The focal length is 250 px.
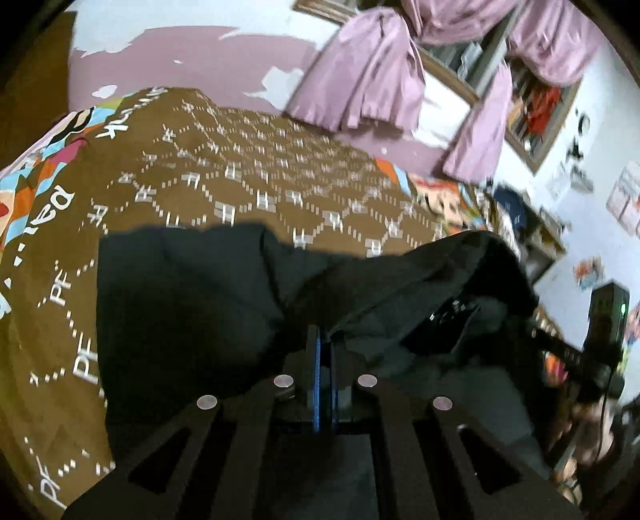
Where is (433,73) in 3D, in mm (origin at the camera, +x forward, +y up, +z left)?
(686, 806, -459)

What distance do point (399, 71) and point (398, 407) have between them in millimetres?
981

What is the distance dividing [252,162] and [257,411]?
48.0cm

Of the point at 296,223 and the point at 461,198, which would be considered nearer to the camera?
the point at 296,223

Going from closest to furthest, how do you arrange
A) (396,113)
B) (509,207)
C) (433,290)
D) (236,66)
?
1. (433,290)
2. (236,66)
3. (396,113)
4. (509,207)

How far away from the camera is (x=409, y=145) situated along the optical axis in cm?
94.7

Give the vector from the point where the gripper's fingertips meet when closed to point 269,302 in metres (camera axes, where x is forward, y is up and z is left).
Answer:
(0.049, 0.009, 0.039)

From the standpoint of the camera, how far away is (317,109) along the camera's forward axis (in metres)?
0.72

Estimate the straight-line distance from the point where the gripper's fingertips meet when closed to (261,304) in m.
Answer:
0.06

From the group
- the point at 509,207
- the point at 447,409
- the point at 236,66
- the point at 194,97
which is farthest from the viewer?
the point at 509,207

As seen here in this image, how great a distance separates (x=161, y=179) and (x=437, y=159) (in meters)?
1.17

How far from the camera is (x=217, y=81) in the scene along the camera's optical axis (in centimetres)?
60.6

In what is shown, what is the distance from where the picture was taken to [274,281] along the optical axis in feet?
0.63

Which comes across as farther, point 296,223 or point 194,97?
point 194,97

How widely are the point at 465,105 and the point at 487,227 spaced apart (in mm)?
587

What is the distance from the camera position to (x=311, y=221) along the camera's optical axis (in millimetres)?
336

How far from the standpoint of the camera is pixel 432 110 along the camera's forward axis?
0.82 metres

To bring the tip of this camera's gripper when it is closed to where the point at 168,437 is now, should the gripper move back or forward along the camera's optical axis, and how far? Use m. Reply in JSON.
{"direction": "back", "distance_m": 0.084}

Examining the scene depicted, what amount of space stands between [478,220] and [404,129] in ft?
1.63

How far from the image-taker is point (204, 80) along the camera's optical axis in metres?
0.59

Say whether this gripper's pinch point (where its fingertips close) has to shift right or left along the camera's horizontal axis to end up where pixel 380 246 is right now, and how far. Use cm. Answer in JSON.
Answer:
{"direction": "right", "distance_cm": 8.7}

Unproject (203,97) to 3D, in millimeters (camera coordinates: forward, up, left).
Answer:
(473, 454, 313)

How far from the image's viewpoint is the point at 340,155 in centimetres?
63.5

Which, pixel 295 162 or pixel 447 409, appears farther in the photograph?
pixel 295 162

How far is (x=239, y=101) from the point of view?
686mm

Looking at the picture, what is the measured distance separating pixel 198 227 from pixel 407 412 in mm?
241

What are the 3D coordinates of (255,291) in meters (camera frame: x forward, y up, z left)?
(0.182, -0.018, 0.051)
